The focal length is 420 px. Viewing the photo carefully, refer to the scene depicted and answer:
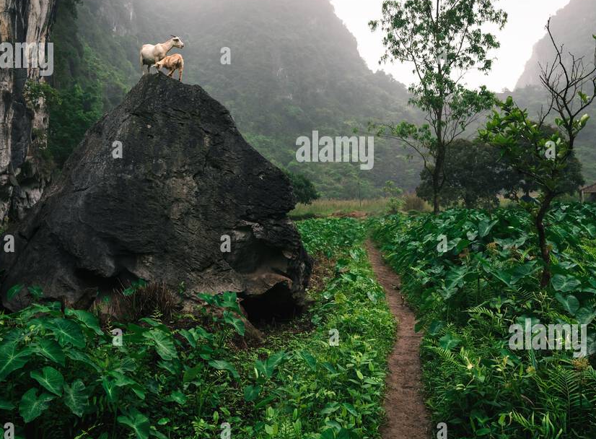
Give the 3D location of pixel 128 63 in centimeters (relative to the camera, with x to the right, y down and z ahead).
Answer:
(-3141, -2941, 7962)

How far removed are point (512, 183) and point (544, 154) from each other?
91.3ft

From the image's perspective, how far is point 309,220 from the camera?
24.1 m

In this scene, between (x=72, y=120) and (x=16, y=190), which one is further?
(x=72, y=120)

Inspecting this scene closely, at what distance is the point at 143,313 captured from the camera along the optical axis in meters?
5.42

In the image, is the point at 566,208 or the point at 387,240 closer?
the point at 566,208

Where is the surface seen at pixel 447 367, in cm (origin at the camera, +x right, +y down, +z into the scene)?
(153, 149, 428)

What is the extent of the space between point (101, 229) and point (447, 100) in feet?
50.0

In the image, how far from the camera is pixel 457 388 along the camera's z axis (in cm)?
368

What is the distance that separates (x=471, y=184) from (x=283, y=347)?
2983cm

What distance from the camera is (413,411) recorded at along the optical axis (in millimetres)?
4185

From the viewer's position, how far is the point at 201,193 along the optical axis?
6.69 metres

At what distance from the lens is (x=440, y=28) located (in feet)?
55.2

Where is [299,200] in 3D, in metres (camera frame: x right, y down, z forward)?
(0.30, -1.89, 39.33)

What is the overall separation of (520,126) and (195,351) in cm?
440

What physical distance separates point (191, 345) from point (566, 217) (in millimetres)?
9184

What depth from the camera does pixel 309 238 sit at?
1424cm

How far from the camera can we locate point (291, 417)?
3.61 meters

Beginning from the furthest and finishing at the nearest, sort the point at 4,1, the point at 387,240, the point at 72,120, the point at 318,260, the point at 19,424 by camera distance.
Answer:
the point at 72,120 > the point at 4,1 > the point at 387,240 > the point at 318,260 > the point at 19,424

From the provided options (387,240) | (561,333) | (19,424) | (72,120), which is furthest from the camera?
(72,120)

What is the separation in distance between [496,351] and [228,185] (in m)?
4.55

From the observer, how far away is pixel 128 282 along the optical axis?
19.4 ft
